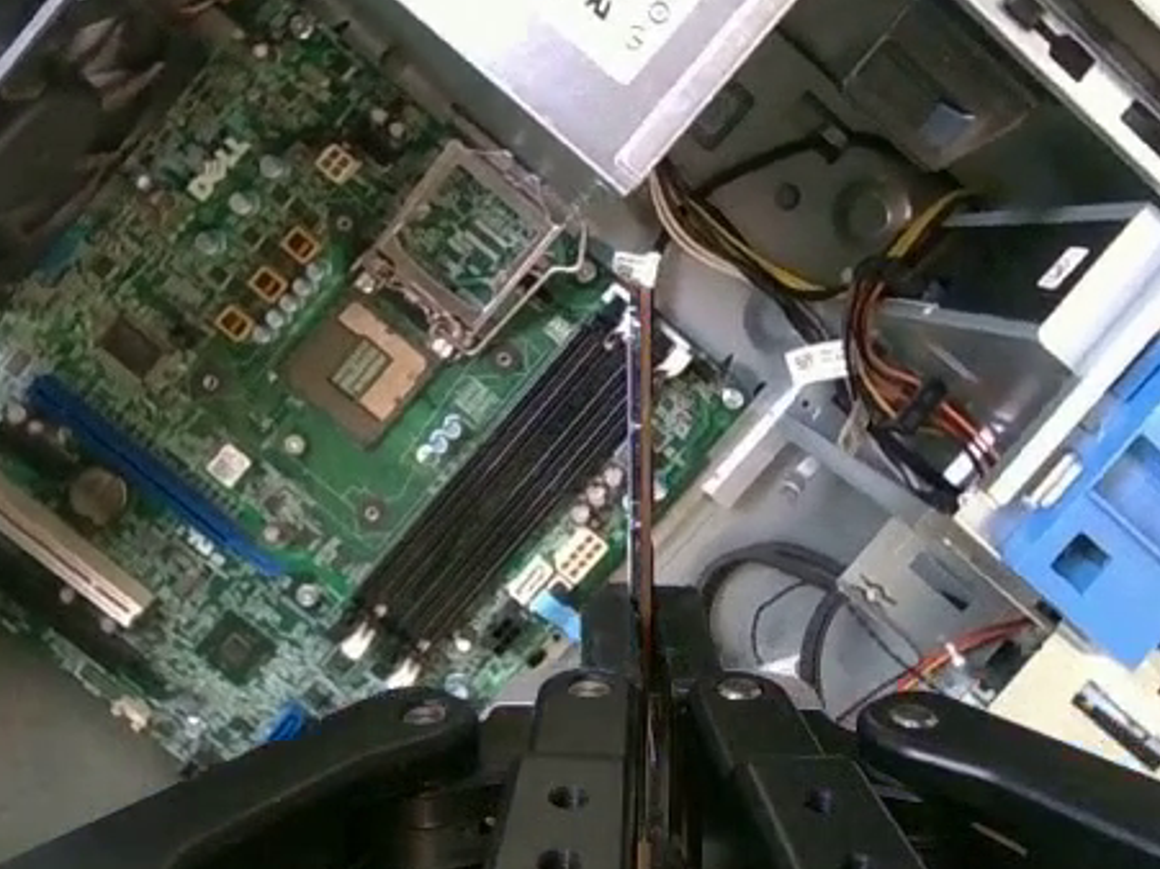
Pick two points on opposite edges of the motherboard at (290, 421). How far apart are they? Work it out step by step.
Actual size ≈ 24.8 cm
Edges: (91, 689), (492, 151)
Apparent size = √((492 − 91)² + (689 − 151)²) = 671 px
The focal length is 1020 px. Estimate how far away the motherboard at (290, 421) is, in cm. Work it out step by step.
Depth = focal length × actual size ÷ apparent size = 1020 × 24.8 ÷ 671 = 37.7 cm
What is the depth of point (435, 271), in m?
0.367
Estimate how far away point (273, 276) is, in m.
0.357
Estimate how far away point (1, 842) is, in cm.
30.0
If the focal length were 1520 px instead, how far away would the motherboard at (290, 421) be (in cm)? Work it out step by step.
Depth = focal length × actual size ÷ apparent size = 1520 × 24.8 ÷ 671 = 56.2 cm
